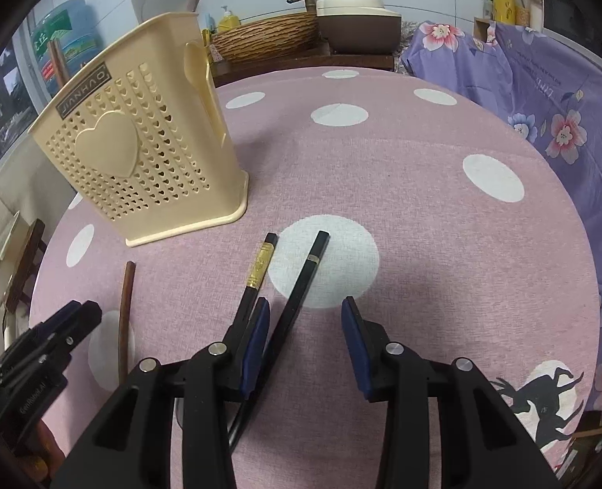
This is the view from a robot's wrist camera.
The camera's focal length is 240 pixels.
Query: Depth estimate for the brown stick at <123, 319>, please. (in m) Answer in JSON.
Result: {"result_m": 0.143}
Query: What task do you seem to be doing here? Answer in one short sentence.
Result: I seem to be picking up chopsticks from the table to put them in the holder.
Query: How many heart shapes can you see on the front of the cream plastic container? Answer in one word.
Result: One
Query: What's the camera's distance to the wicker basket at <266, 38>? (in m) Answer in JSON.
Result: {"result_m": 0.499}
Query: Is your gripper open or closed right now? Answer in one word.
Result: Open
